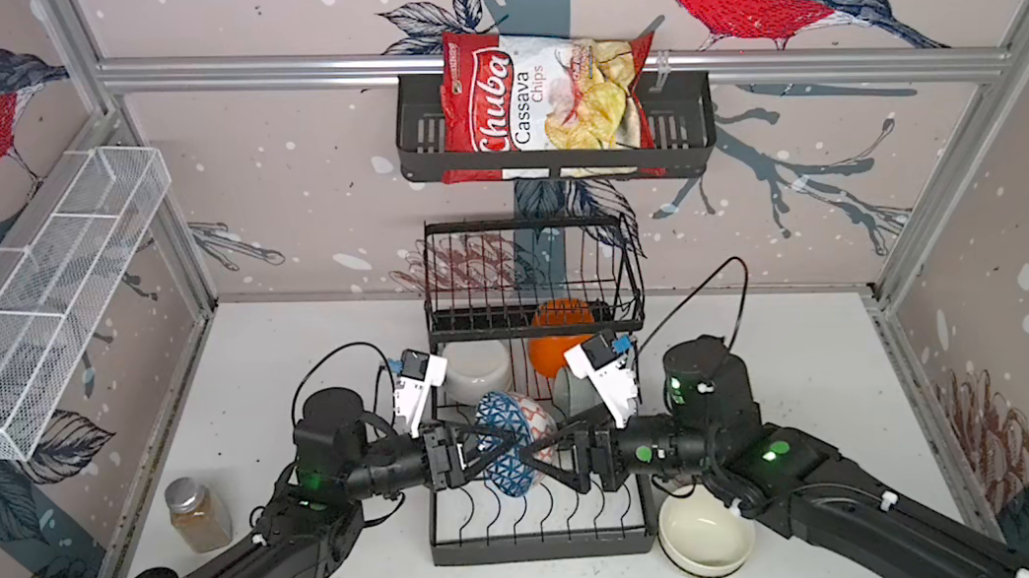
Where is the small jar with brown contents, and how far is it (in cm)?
(186, 500), 86.0 cm
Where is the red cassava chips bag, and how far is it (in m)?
(545, 107), 0.887 m
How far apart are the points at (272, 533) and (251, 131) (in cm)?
66.8
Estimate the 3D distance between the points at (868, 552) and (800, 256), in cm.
79.6
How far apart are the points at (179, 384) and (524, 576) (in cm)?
66.6
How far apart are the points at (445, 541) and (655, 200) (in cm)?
62.4
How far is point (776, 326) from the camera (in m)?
1.203
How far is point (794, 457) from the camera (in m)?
0.593
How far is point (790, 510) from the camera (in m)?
0.570
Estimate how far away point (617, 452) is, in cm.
68.0
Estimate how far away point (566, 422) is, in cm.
76.6
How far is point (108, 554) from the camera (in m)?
0.990
